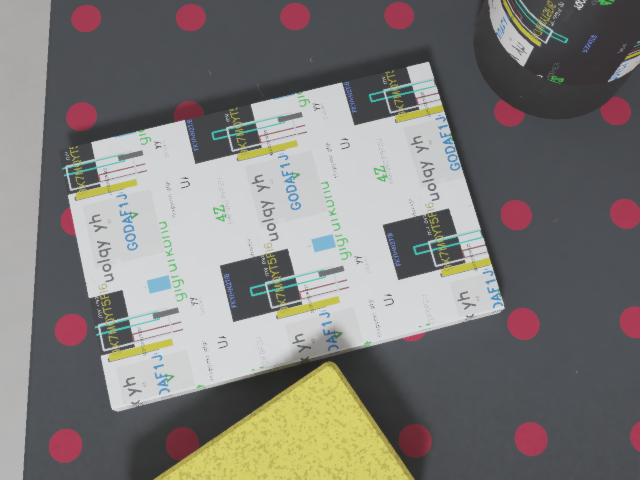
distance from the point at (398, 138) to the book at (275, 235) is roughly 7.1 cm
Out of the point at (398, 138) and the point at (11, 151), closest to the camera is the point at (398, 138).
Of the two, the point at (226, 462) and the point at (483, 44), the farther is the point at (483, 44).
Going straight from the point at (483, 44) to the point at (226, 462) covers 21.8 cm.
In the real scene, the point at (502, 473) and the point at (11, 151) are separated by 100.0 cm, point to point.
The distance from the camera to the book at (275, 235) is 41.7 cm.
